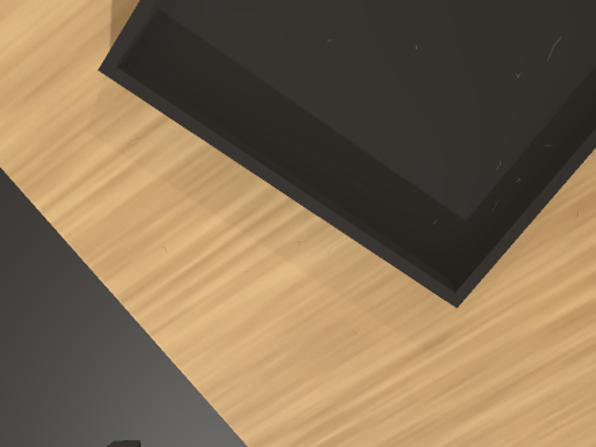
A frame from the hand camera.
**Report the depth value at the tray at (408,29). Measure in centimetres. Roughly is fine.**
26 centimeters from the camera.

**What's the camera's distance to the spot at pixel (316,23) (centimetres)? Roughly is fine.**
The depth is 26 centimeters.

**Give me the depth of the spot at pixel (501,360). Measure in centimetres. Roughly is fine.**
Around 32 centimeters.

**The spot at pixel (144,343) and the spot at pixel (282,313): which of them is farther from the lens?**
The spot at pixel (144,343), it's more distant.

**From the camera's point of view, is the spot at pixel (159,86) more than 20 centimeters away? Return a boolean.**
True

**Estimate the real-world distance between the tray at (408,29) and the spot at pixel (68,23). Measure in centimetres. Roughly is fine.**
It comes to 13 centimeters.

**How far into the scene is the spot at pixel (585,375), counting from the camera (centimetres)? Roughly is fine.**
32 centimeters or so.

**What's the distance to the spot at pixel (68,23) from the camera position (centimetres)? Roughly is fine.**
About 27 centimeters.

